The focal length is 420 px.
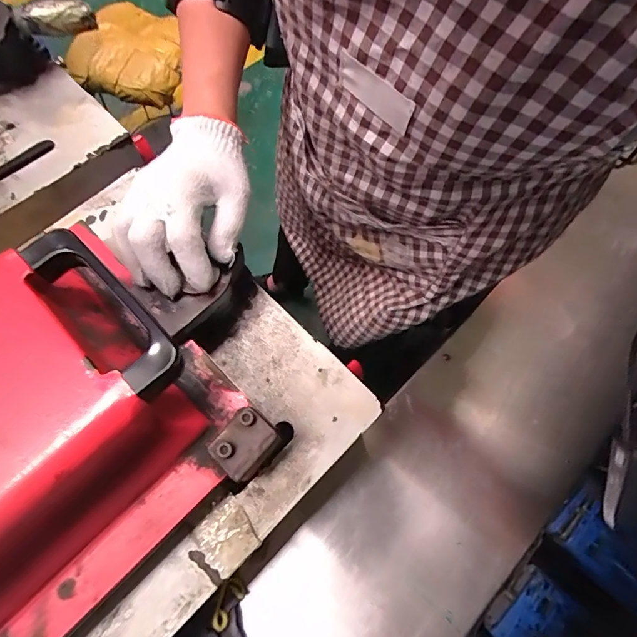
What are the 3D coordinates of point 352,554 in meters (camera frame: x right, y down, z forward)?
(0.039, 0.278, 0.502)

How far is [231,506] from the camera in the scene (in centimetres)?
36.5

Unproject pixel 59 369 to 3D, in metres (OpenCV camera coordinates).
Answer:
(-0.234, 0.046, 0.362)

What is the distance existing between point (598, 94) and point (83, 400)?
435 millimetres

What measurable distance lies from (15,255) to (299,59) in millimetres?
256

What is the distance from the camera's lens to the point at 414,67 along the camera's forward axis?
0.770 ft

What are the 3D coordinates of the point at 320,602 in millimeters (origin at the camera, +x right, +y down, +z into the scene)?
(1, 322, 480)

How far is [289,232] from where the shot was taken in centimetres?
73.9

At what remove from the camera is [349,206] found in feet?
1.332

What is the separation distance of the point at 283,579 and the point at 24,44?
0.743 meters

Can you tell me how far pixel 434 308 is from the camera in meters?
0.527

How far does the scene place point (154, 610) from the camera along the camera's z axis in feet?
1.103

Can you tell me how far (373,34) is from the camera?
240 mm

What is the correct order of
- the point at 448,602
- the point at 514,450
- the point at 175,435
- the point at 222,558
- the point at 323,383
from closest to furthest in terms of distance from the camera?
the point at 175,435 < the point at 222,558 < the point at 323,383 < the point at 448,602 < the point at 514,450

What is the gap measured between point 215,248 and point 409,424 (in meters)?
0.355

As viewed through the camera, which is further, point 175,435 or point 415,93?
point 175,435

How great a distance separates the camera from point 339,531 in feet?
1.668

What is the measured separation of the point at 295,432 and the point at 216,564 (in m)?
0.126

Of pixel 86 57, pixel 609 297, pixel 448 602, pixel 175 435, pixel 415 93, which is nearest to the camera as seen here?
pixel 415 93

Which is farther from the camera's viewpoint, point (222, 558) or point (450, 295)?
point (450, 295)

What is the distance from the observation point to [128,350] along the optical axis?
13.20 inches

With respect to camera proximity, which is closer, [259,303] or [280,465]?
[280,465]

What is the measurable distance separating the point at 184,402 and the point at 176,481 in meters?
0.067
